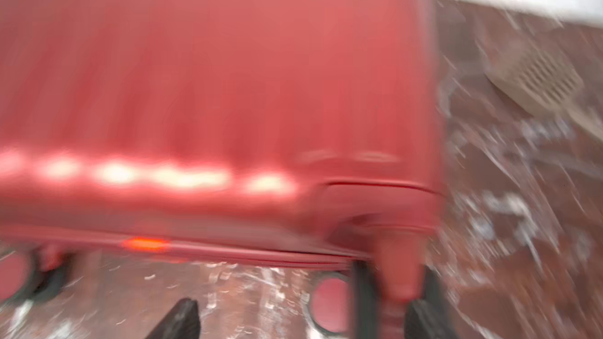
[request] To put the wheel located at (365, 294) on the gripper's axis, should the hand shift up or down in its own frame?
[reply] Down
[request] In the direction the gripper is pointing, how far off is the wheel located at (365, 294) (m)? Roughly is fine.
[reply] 0.05 metres
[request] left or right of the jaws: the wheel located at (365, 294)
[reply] Right
